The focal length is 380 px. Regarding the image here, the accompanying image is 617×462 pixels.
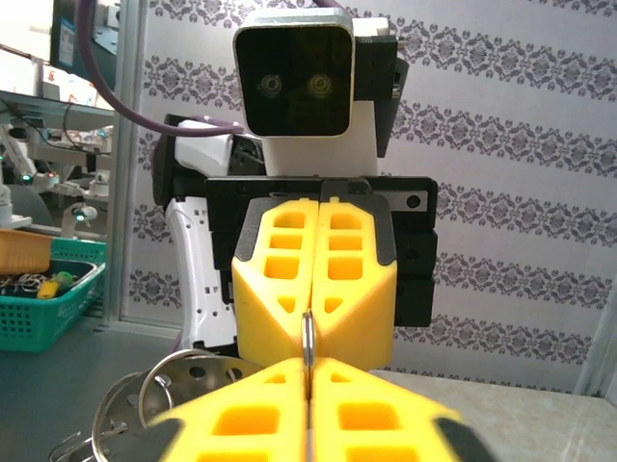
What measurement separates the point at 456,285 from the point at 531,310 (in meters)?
0.179

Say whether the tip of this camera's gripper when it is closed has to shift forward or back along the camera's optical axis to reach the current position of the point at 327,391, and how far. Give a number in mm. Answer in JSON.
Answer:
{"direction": "back", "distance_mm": 20}

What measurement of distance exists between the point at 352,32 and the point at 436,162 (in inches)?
25.06

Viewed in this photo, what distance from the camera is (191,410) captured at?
0.068 metres

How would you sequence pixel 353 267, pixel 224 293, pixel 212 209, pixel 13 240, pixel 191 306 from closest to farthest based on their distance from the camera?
pixel 353 267
pixel 212 209
pixel 224 293
pixel 191 306
pixel 13 240

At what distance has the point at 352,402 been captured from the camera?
7.1 centimetres

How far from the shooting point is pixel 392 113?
22.3 cm

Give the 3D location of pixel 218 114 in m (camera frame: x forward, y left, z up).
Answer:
(0.682, 0.163, 0.219)

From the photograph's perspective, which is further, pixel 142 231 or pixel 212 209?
pixel 142 231

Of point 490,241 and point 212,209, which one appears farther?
point 490,241

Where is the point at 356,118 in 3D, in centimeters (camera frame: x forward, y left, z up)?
(15.8, -2.0, 4.9)

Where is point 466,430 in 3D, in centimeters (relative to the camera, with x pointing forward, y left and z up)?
(6.1, -2.5, -3.2)

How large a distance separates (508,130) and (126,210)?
0.733 m

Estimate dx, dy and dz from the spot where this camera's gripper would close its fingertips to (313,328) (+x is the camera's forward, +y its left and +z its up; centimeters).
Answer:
(0.2, -0.1, 1.2)

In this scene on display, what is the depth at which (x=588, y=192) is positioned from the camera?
742 millimetres

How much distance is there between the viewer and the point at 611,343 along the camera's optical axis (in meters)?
0.795

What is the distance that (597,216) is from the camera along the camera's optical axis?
0.754 metres

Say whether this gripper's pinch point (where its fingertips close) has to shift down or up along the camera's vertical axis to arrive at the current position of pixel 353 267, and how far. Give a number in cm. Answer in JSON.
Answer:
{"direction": "up", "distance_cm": 2.6}

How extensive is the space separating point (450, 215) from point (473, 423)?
371mm

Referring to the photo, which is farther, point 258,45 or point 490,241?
point 490,241

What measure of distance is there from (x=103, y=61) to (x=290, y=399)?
852 millimetres

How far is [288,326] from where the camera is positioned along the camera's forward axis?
0.096m

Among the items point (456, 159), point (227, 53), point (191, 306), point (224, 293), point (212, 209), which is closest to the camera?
point (212, 209)

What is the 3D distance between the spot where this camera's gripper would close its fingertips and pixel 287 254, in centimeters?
3.9

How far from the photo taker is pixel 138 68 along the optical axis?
25.83 inches

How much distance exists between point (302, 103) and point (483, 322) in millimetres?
788

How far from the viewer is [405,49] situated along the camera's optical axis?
670 millimetres
